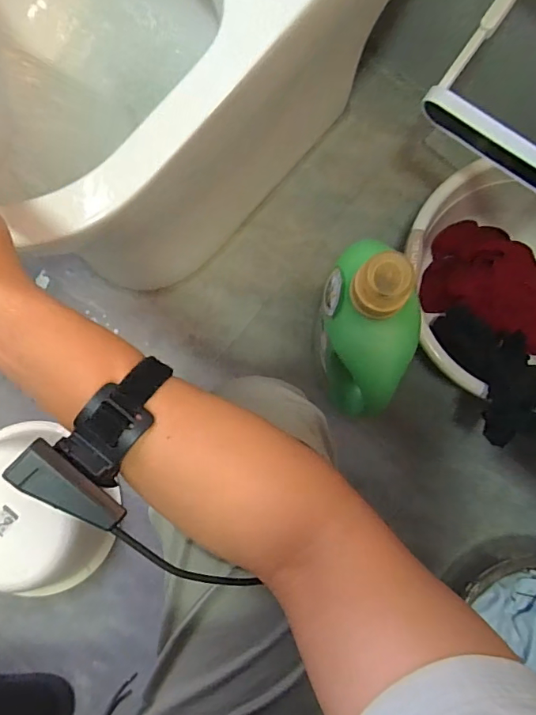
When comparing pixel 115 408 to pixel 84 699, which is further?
pixel 84 699

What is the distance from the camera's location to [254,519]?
0.267 m

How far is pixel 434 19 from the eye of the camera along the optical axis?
30.26 inches

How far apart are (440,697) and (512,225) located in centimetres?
79.7

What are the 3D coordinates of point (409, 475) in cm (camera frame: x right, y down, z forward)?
(23.6, 19.8, 76.3)

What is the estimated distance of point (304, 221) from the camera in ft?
2.740

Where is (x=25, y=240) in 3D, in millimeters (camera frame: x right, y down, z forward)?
(-214, -102, 425)

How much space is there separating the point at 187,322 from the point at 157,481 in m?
0.584

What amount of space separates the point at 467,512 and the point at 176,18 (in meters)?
0.842

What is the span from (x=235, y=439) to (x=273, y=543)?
6.5cm

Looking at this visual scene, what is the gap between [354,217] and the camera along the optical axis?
0.824 m

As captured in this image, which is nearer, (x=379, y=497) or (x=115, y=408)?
(x=115, y=408)

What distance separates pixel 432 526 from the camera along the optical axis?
0.774m

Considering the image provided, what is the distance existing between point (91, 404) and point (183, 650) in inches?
10.32

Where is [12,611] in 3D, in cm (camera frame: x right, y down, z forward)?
(-42.8, 42.6, 76.1)

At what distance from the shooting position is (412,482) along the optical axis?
0.767m

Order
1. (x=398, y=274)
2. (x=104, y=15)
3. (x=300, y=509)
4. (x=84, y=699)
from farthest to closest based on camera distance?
(x=84, y=699) → (x=104, y=15) → (x=398, y=274) → (x=300, y=509)

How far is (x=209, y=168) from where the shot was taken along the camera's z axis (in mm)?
592

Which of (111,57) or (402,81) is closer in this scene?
(111,57)

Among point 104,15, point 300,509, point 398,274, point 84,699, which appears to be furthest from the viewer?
point 84,699

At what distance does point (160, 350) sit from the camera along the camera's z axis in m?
0.852

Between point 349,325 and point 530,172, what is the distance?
0.925 feet

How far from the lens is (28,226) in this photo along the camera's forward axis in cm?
42.9
